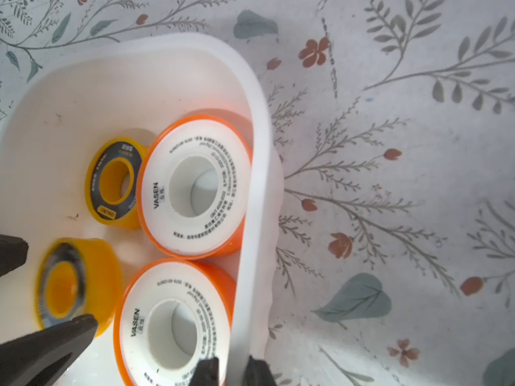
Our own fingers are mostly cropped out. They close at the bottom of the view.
**Question:** How far in front of the tool tip does the yellow spool at (116, 162) sit along the gripper's pointing direction, ignoring sideways offset?
[A] 5.9 centimeters [B] 11.6 centimeters [C] 23.0 centimeters
**Answer:** [B] 11.6 centimeters

**Question:** For alignment with the yellow spool at (116, 162), is a rightward move of the end effector required?
[A] Yes [B] No
**Answer:** [B] No

**Question:** Up or down, and how much, to bring the fingers in line with the yellow spool at (116, 162) in the wrist camera picture?
[A] 3.3 centimeters up [B] 3.3 centimeters down
**Answer:** [A] 3.3 centimeters up

